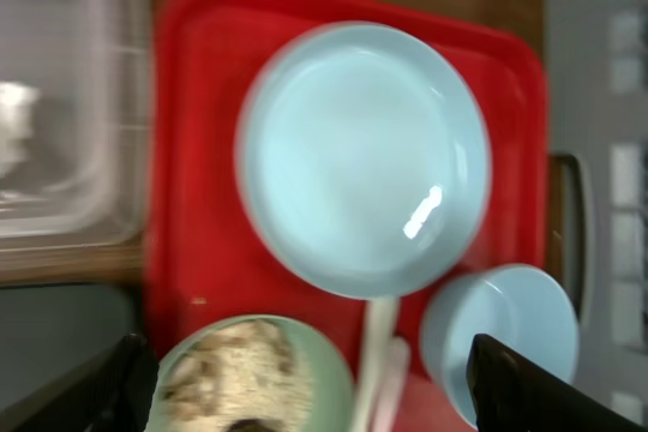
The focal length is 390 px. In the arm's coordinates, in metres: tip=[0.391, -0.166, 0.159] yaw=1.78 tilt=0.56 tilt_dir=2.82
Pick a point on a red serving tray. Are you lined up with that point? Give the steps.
Red serving tray: pixel (217, 277)
Going straight down, the gripper lands at: (233, 273)
Offset right in the image ≈ -0.011 m
Offset up in the image ≈ -0.003 m
Image right, in the arm's axes = (cos(yaw), sin(yaw)) = (cos(1.78), sin(1.78)) = (-0.208, 0.978)
Image up, in the arm's axes = (-sin(yaw), cos(yaw)) = (-0.978, -0.208)
Move = offset right × image right + offset up × image up = -0.011 × (-0.208, 0.978) + (-0.003) × (-0.978, -0.208) = (0.005, -0.010) m
Target = tip + move = (0.391, -0.166) + (0.005, -0.010) = (0.396, -0.176) m
Distance to move = √(0.005² + (-0.010)²) = 0.011 m
Lined up (within 0.02 m)? 0.011 < 0.02, so yes
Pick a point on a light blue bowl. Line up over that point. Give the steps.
Light blue bowl: pixel (508, 301)
Going straight down, the gripper lands at: (233, 273)
Offset right in the image ≈ 0.222 m
Offset up in the image ≈ -0.029 m
Image right, in the arm's axes = (cos(yaw), sin(yaw)) = (cos(1.78), sin(1.78)) = (-0.208, 0.978)
Image up, in the arm's axes = (-sin(yaw), cos(yaw)) = (-0.978, -0.208)
Move = offset right × image right + offset up × image up = 0.222 × (-0.208, 0.978) + (-0.029) × (-0.978, -0.208) = (-0.018, 0.223) m
Target = tip + move = (0.391, -0.166) + (-0.018, 0.223) = (0.373, 0.057) m
Distance to move = √((-0.018)² + 0.223²) = 0.224 m
Lined up before moving (within 0.02 m)? 0.224 ≥ 0.02, so no
